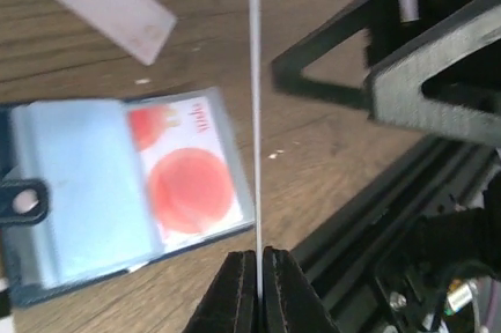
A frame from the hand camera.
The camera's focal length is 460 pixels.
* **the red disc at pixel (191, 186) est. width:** 52 millimeters
